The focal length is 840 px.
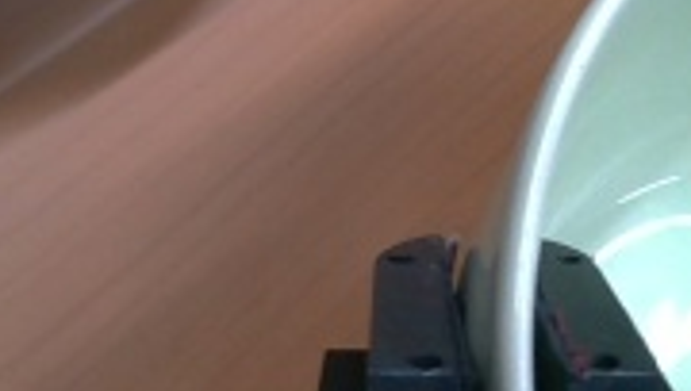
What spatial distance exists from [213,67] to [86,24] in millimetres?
19

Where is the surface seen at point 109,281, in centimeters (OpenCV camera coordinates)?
(-3.3, 1.2, 12.0)

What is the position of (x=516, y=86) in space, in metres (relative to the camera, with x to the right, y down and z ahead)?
(0.029, -0.019, 0.144)

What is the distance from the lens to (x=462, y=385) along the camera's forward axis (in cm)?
7.5

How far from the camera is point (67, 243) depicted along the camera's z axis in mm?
121

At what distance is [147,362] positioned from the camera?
11.8cm

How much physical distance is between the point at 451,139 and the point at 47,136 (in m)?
0.062

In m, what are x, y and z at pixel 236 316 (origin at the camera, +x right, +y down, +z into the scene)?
(-0.016, 0.018, 0.123)

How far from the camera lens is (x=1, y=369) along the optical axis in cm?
11.4

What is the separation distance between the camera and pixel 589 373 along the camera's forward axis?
7.1 centimetres

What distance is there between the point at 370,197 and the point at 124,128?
38mm

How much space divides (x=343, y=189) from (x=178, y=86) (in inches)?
1.16

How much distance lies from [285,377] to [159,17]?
5.9 centimetres

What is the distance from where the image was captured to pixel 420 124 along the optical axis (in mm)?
138

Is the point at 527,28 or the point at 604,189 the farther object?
the point at 527,28

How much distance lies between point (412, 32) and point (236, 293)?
5.3 cm

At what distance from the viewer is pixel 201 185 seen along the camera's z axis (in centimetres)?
12.7

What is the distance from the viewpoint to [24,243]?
11.9cm

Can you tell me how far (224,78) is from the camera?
0.435ft
